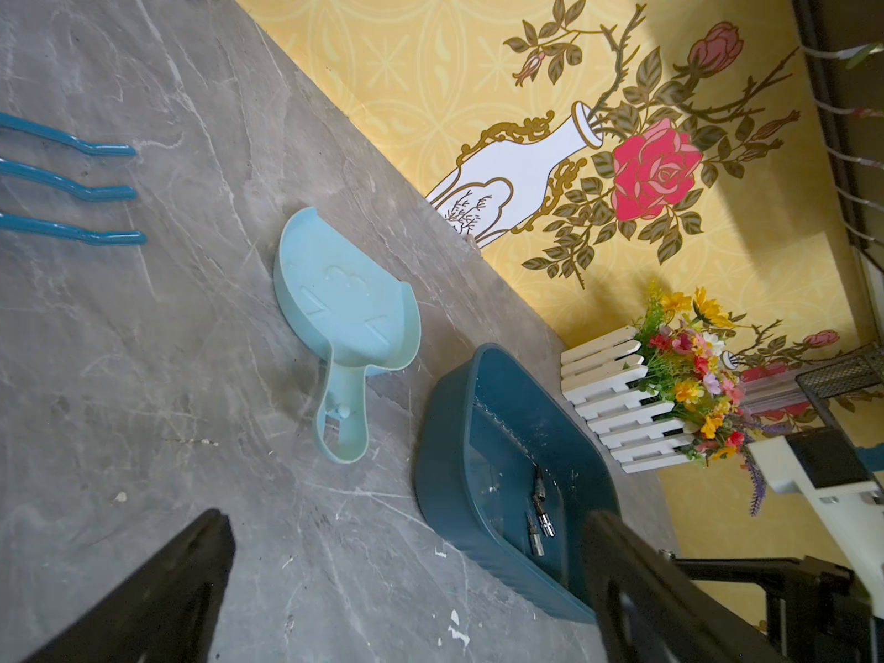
Compute the lateral displacement of the dark teal storage box near column 495, row 424 from the center of the fingertips.
Around 10.4 centimeters to the right.
In this image, is the light blue dustpan near column 348, row 307 less than 20 centimeters from the tips of the fingers? Return a boolean.
false
Along the gripper's forward direction, how far do the fingertips have left to the dark teal storage box near column 495, row 424?
Approx. 25.3 centimeters.
